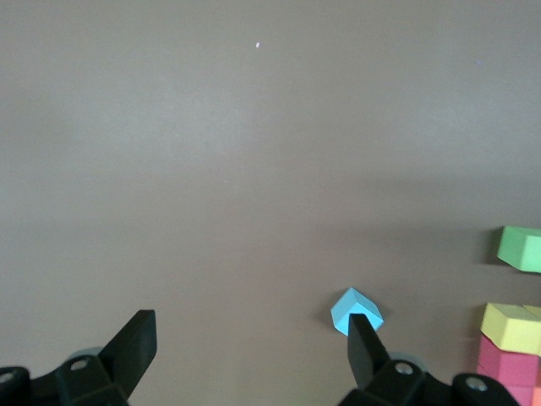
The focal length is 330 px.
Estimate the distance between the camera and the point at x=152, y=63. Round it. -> The point at x=152, y=63 lies at roughly 56 cm from the camera.
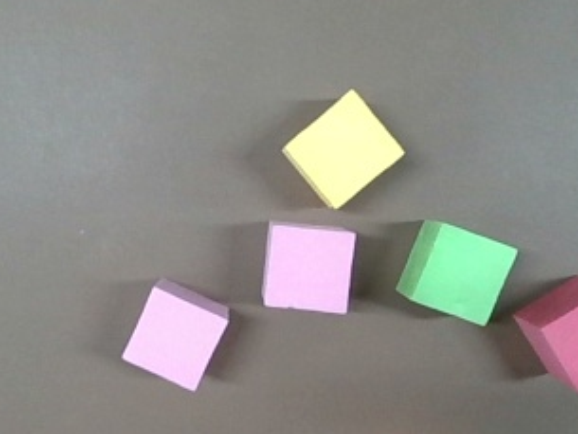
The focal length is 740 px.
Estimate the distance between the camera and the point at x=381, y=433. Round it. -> The point at x=381, y=433 lies at roughly 61 cm from the camera.
